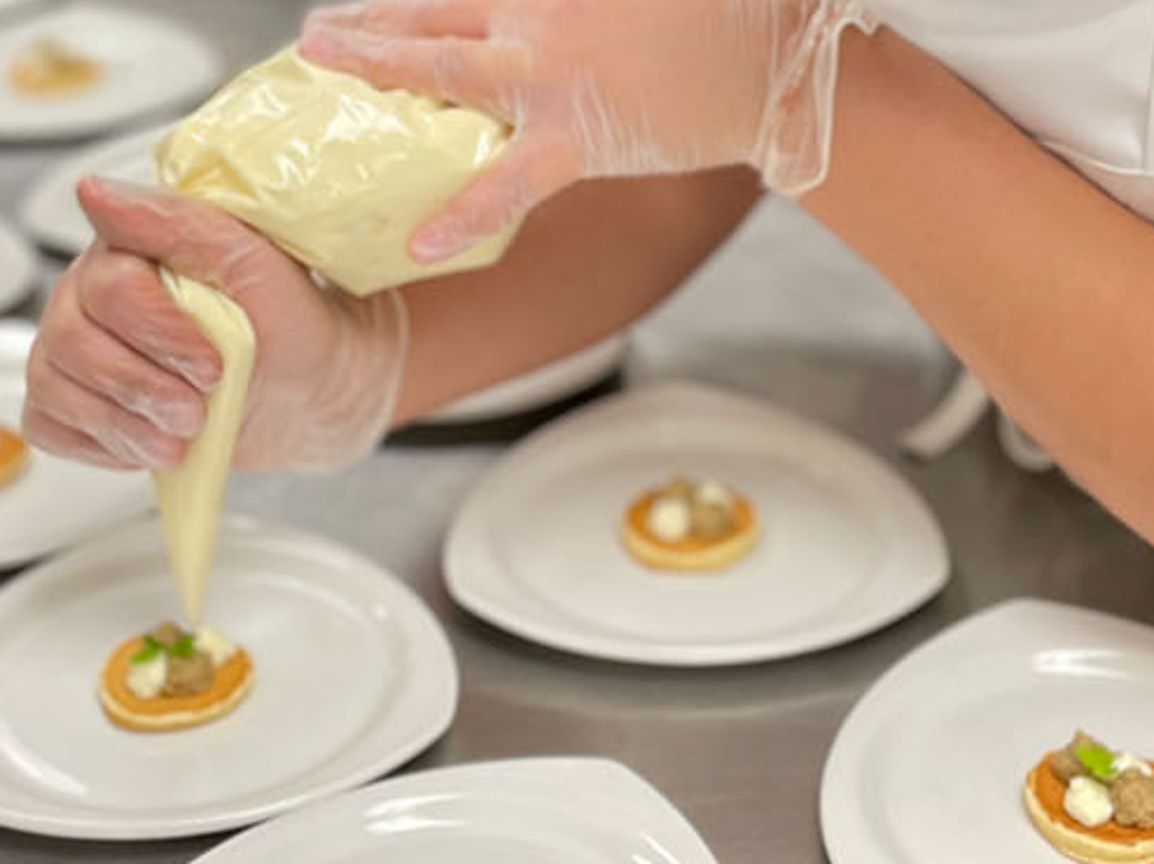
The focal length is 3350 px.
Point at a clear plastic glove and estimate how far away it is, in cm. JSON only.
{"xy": [610, 75], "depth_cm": 106.4}
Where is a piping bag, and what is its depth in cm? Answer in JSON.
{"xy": [409, 141], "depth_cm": 104.7}
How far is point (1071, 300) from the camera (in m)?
1.053
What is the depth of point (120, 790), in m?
1.057
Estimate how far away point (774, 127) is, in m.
1.088
